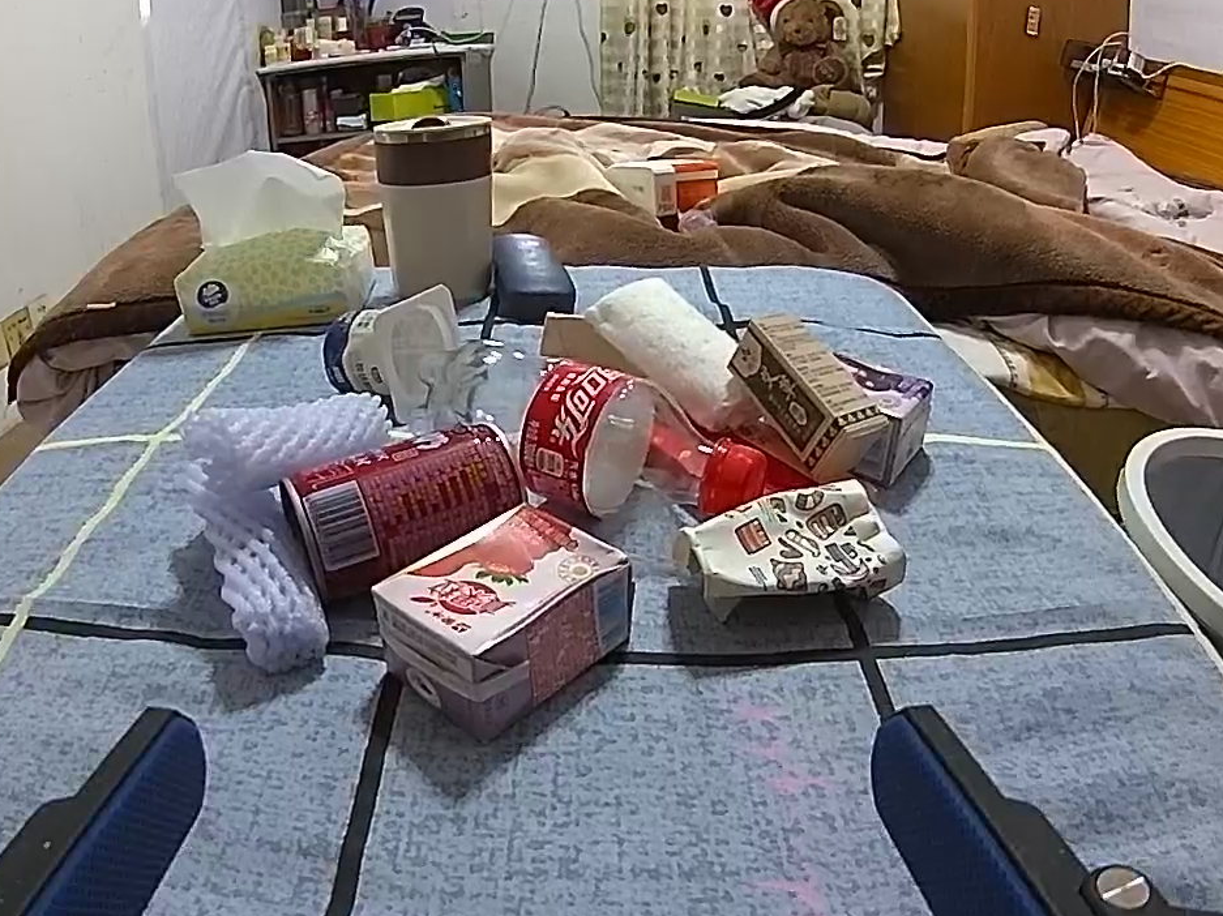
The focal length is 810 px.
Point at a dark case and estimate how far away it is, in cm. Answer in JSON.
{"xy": [529, 274], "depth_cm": 55.5}
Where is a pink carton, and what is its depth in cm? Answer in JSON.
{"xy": [499, 629], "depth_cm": 22.7}
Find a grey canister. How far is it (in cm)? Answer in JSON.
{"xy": [431, 209], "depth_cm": 53.2}
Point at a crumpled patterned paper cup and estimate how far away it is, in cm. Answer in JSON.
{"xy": [786, 548], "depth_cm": 27.1}
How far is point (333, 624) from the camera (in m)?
0.281
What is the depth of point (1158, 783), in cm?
19.0
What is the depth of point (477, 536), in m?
0.269
